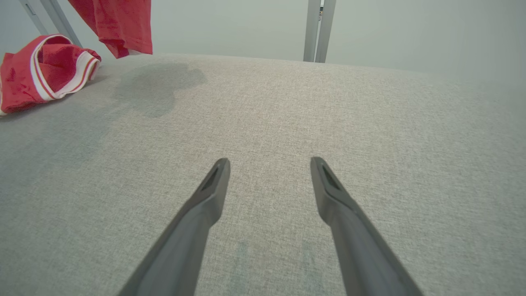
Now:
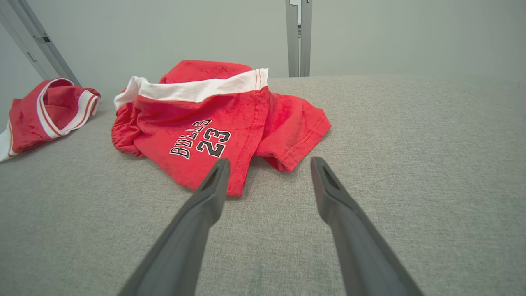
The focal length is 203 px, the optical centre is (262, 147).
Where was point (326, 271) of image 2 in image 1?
[340, 286]
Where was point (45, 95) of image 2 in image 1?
[40, 52]
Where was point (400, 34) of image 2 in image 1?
[427, 29]
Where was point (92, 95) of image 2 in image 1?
[91, 57]
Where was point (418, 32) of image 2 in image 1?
[446, 29]
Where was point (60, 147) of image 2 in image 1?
[53, 111]
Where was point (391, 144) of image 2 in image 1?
[417, 149]
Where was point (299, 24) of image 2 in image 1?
[321, 6]
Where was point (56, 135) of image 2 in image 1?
[49, 97]
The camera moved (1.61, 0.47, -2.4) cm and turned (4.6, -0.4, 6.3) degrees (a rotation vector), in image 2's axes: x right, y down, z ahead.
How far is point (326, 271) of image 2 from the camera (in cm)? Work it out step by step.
Match in image 1: (340, 286)
Lens distortion: small
Without the rotation = (340, 286) rotated by (-4.6, 0.4, -6.3) degrees = (363, 301)
Parallax in x = 363 − 326 = 37 px
Pixels from centre = 363 − 262 = 101 px
Depth = (focal length × move right − pixels from centre × move ahead) / parallax = (203 × 1.61 − 101 × (-2.4)) / 37 = (326.83 − (-242.4)) / 37 = 569.23 / 37 = 15.4 cm
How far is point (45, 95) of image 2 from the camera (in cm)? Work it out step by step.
Match in image 1: (40, 52)
Lens distortion: too large to triangulate
Depth by eye ≈ 33.5 cm
